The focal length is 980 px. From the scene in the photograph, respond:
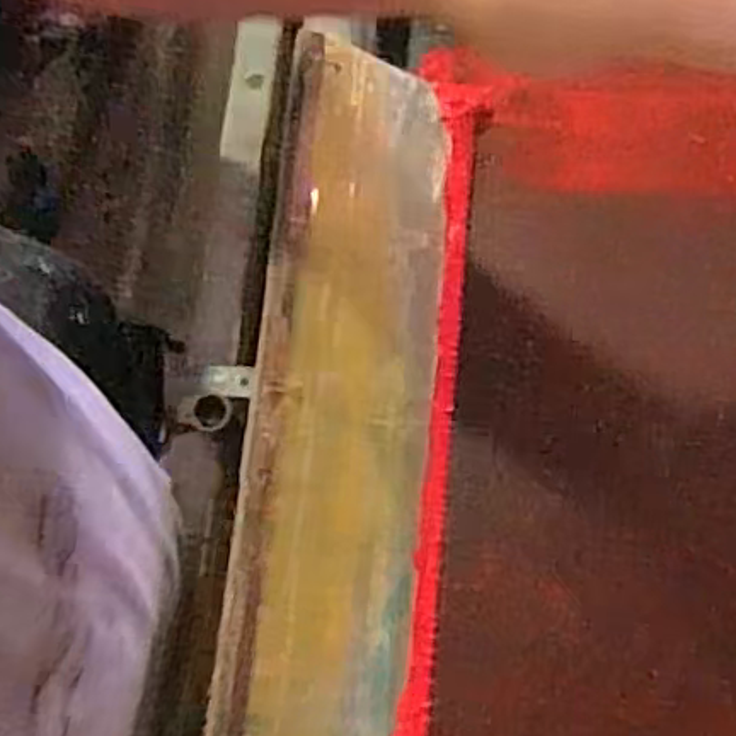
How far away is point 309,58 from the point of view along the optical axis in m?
0.499

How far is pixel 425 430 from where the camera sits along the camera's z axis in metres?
0.516

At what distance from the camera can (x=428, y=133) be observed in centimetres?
54.1

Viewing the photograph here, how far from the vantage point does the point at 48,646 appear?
0.378 metres

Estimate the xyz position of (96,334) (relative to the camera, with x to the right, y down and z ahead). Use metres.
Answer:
(-0.176, -0.022, 0.643)

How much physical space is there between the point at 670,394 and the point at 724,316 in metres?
0.056

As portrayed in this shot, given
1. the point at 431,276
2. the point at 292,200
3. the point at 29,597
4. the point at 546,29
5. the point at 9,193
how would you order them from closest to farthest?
1. the point at 546,29
2. the point at 29,597
3. the point at 292,200
4. the point at 431,276
5. the point at 9,193

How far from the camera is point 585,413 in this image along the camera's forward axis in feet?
1.850

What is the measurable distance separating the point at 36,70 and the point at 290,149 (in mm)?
180

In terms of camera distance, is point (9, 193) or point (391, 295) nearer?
point (391, 295)

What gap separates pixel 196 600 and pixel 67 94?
0.300m

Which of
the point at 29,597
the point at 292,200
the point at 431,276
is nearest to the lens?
the point at 29,597

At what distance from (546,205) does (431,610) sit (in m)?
0.242

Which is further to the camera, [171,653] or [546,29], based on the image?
[171,653]

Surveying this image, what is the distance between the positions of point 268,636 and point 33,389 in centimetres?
14.7

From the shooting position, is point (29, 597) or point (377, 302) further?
point (377, 302)

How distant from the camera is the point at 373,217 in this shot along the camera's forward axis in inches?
20.00

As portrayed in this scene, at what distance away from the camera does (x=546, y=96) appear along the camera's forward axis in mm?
569

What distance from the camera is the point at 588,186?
568mm

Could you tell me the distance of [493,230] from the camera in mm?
576

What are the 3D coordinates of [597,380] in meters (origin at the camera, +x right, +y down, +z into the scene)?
(0.135, 0.007, 0.568)

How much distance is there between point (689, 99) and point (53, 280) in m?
0.406

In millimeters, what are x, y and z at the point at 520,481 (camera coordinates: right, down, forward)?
(87, 64, 552)
